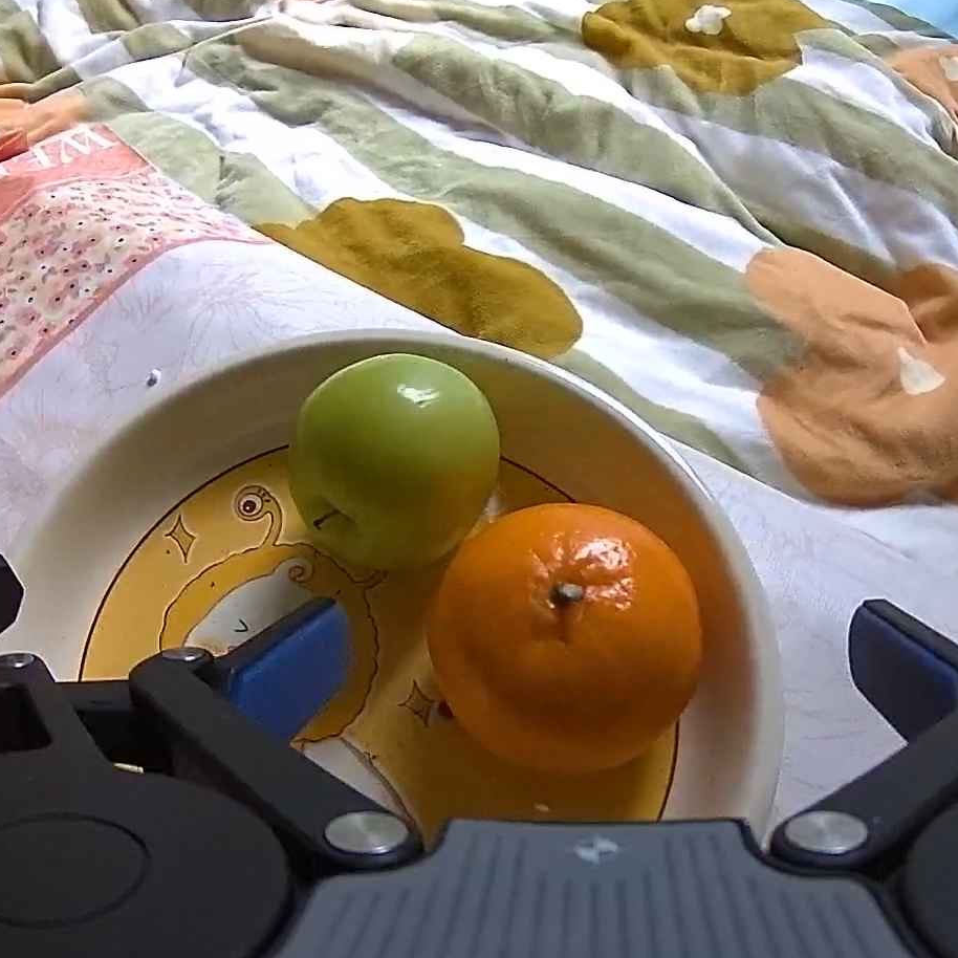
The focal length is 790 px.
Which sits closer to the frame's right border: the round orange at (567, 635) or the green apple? the round orange
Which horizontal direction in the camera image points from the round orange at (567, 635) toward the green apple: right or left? left
